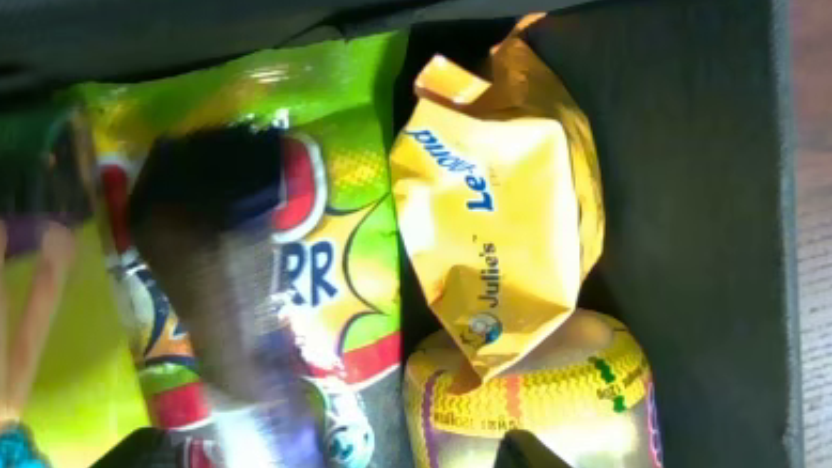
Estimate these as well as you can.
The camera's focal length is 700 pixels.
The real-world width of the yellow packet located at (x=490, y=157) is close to 4.3 cm.
